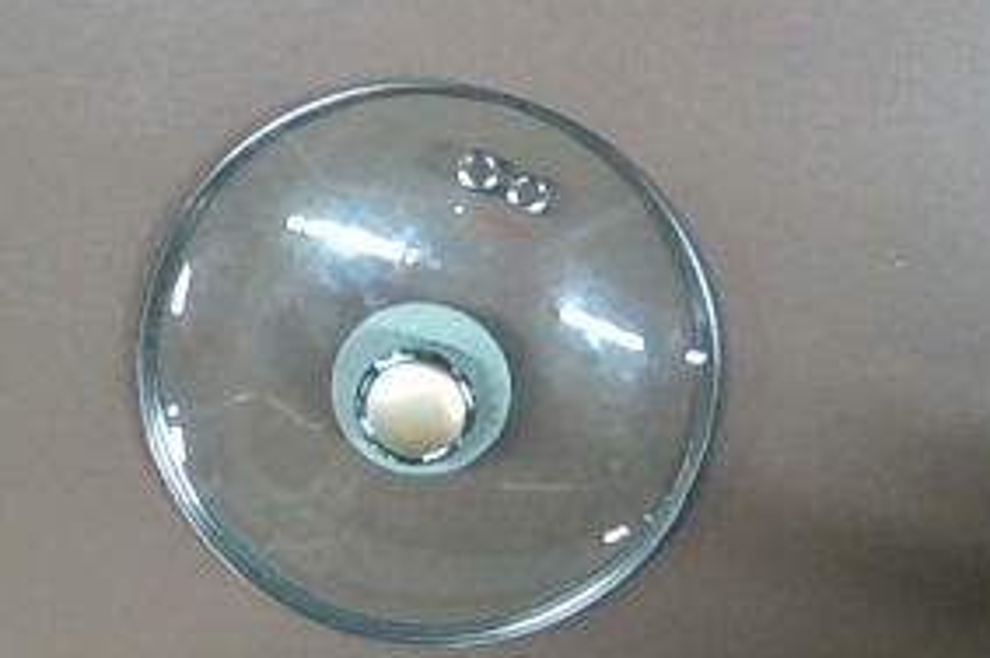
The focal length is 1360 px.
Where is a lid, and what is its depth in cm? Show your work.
Position in the image: (432, 348)
Endpoints: (158, 273), (702, 454)
Span in pixels = sqrt((702 - 158)^2 + (454 - 273)^2) = 573 px
Physical span ≈ 23.8 cm
Distance from the camera = focal length * physical span / span in pixels = 1360 * 23.8 / 573 = 56.5 cm
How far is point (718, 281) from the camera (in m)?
0.556
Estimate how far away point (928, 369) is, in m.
0.557
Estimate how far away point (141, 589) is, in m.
0.593
